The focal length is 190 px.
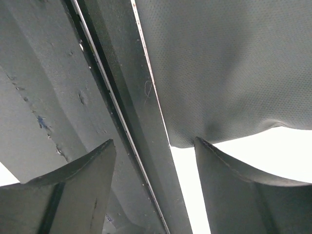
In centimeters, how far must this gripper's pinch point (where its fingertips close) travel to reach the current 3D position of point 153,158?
4.8

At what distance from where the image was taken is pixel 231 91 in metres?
0.146

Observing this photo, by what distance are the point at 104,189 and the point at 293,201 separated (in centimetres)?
9.7

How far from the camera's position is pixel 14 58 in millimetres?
128

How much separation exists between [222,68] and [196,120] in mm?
48

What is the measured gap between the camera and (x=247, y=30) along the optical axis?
0.120 m

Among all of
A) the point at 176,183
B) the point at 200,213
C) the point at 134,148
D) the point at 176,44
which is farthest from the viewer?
the point at 200,213

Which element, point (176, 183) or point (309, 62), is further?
point (176, 183)

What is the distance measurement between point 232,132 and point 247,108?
2.6 centimetres

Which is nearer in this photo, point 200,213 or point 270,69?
point 270,69

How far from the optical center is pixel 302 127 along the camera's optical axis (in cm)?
15.2

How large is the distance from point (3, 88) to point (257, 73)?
7.46 inches

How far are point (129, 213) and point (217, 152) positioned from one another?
7.39 inches

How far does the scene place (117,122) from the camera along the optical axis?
0.165 metres

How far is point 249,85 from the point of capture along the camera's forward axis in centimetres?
14.2

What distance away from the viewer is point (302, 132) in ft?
0.545

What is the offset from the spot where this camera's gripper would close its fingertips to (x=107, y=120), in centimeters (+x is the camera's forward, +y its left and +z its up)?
(1.1, 4.0, 1.8)

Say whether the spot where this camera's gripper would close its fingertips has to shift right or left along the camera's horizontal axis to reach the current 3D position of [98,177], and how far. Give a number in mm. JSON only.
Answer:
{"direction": "left", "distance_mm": 30}

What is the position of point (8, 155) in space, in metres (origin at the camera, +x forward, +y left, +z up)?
(0.181, 0.143, -0.034)

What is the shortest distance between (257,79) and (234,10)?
52 millimetres

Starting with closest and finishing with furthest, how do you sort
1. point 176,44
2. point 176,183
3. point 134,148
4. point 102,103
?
point 176,44
point 102,103
point 134,148
point 176,183

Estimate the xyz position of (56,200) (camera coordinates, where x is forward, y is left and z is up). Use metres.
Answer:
(0.061, 0.033, -0.026)

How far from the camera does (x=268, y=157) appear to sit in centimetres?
18.7

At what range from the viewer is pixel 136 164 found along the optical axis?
0.644ft

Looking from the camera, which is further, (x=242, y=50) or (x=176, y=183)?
(x=176, y=183)

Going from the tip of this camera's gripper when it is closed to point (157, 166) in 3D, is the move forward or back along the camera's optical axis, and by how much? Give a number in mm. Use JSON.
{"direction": "forward", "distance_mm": 50}

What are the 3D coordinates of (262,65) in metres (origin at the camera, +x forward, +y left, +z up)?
(0.133, -0.076, 0.039)
